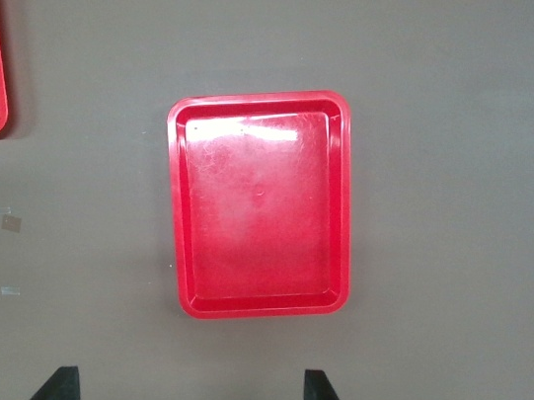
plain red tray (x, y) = (258, 216)
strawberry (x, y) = Not in the image
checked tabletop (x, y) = No checked tabletop in this image
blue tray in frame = NO
